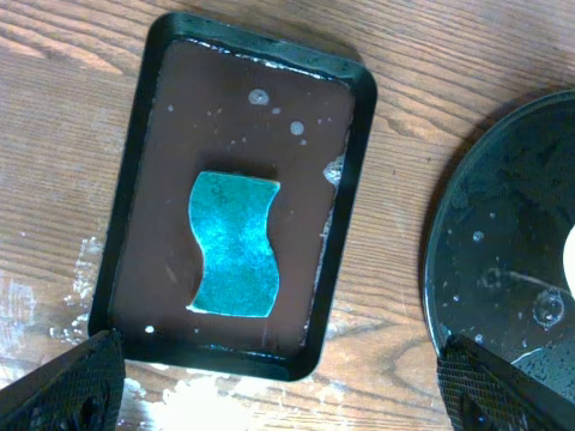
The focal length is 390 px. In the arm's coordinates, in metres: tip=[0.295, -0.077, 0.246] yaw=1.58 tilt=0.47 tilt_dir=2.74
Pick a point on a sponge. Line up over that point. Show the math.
Sponge: at (235, 243)
Going straight down, the gripper lands at: (223, 246)
Gap right in the picture ~ 0.010 m
Gap up in the picture ~ 0.002 m
Picture right, in the arm's axes = (cos(yaw), sin(yaw)) = (cos(1.58), sin(1.58)) = (-0.009, 1.000)
Picture up, in the arm's axes = (-sin(yaw), cos(yaw)) = (-1.000, -0.009)
Move = gap right * picture right + gap up * picture up = 0.010 * (-0.009, 1.000) + 0.002 * (-1.000, -0.009) = (-0.002, 0.010) m
Goal = tip + move = (0.295, -0.077) + (-0.002, 0.010) = (0.293, -0.067) m
Length of the move = sqrt((-0.002)**2 + 0.010**2) = 0.010 m
Lined up already (within 0.02 m)? 0.010 < 0.02, so yes
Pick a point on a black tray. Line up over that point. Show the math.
Black tray: at (495, 216)
Going straight down, the gripper lands at: (223, 246)
Gap right in the picture ~ 0.268 m
Gap up in the picture ~ 0.028 m
Picture right, in the arm's axes = (cos(yaw), sin(yaw)) = (cos(1.58), sin(1.58)) = (-0.009, 1.000)
Picture up, in the arm's axes = (-sin(yaw), cos(yaw)) = (-1.000, -0.009)
Move = gap right * picture right + gap up * picture up = 0.268 * (-0.009, 1.000) + 0.028 * (-1.000, -0.009) = (-0.030, 0.268) m
Goal = tip + move = (0.295, -0.077) + (-0.030, 0.268) = (0.265, 0.191) m
Length of the move = sqrt((-0.030)**2 + 0.268**2) = 0.270 m
Lined up already (within 0.02 m)? 0.270 >= 0.02, so no
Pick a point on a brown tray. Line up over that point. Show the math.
Brown tray: at (254, 120)
Going straight down, the gripper lands at: (223, 246)
Gap right in the picture ~ 0.026 m
Gap up in the picture ~ 0.111 m
Picture right, in the arm's axes = (cos(yaw), sin(yaw)) = (cos(1.58), sin(1.58)) = (-0.009, 1.000)
Picture up, in the arm's axes = (-sin(yaw), cos(yaw)) = (-1.000, -0.009)
Move = gap right * picture right + gap up * picture up = 0.026 * (-0.009, 1.000) + 0.111 * (-1.000, -0.009) = (-0.111, 0.025) m
Goal = tip + move = (0.295, -0.077) + (-0.111, 0.025) = (0.184, -0.052) m
Length of the move = sqrt((-0.111)**2 + 0.025**2) = 0.114 m
Lined up already (within 0.02 m)? 0.114 >= 0.02, so no
